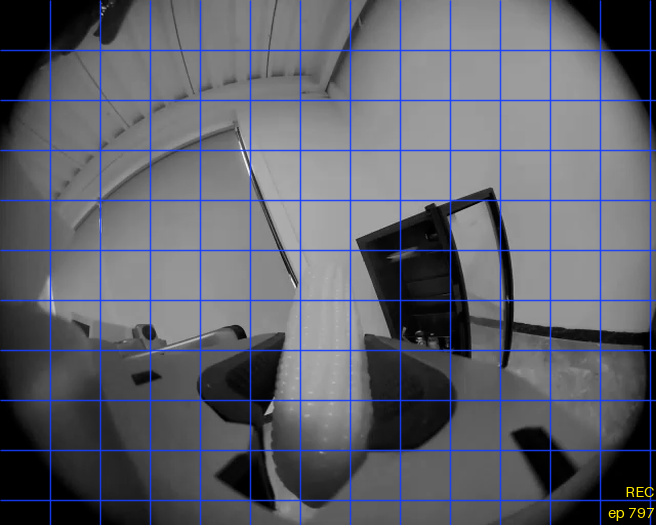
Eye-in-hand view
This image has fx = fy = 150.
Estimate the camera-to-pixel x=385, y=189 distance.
127.6 cm
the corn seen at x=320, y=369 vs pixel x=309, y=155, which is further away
pixel x=309, y=155
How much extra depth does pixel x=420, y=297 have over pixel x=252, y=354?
85.4 cm
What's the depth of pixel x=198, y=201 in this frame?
106.1 cm
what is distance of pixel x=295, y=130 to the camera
110.6 cm
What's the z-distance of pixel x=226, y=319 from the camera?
109.0 cm
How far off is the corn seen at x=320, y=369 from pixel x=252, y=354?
3.5 cm
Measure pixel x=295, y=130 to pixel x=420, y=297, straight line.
164.8 cm
